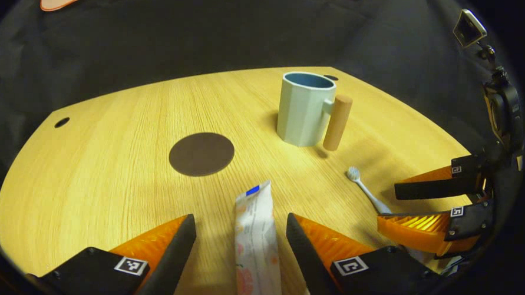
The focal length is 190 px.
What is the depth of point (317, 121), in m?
0.235
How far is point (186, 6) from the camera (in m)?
0.343
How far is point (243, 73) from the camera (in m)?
0.523
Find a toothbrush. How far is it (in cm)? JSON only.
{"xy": [366, 188], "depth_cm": 19.7}
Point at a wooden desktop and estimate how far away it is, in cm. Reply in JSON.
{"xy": [99, 182], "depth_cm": 21.4}
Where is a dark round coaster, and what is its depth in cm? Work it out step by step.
Pixel: (201, 153)
Opposite edges: (169, 154), (234, 154)
Span in the image = 234 − 169 = 65 px
Physical span ≈ 9.5 cm
Depth = focal length × physical span / span in the image = 190 × 9.5 / 65 = 27.8 cm
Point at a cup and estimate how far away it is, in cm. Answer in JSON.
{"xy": [304, 108], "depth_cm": 22.4}
